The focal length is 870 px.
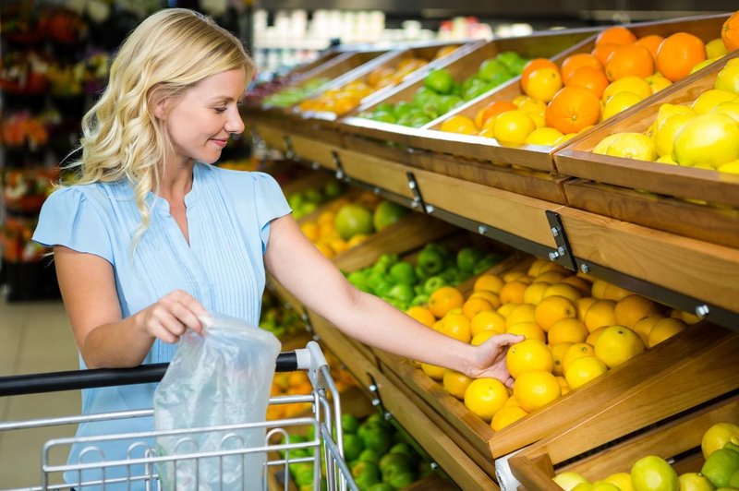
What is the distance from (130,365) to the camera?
1521mm

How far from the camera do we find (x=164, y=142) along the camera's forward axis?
181 centimetres

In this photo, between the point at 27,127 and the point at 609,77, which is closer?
the point at 609,77

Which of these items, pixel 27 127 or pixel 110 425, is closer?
pixel 110 425

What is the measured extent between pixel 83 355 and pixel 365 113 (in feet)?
5.73

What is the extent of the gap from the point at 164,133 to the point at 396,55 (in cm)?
255

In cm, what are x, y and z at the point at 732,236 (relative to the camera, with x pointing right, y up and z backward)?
(48, 1, -114)

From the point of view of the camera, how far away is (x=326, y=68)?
16.6 feet

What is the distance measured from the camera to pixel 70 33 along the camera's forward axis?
6.54 metres

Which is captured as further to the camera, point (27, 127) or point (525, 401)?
point (27, 127)

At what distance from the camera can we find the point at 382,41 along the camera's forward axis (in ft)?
32.8

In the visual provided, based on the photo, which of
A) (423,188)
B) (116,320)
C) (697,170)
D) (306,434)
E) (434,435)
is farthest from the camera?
(306,434)

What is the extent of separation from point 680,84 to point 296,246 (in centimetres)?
86

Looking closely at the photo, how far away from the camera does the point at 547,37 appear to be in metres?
2.96

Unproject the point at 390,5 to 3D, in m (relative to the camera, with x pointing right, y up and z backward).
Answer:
(0.22, 2.56, -9.27)

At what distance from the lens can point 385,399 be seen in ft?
7.86

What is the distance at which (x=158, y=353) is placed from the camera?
177 cm

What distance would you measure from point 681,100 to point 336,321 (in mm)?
843

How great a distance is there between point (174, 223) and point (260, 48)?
859 cm

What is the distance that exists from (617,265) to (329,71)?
12.6 ft

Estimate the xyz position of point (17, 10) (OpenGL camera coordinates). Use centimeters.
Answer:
(-260, 174, -644)

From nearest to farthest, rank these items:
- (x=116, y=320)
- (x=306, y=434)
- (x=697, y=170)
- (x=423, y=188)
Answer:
(x=697, y=170) → (x=116, y=320) → (x=423, y=188) → (x=306, y=434)

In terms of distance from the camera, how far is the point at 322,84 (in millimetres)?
4793
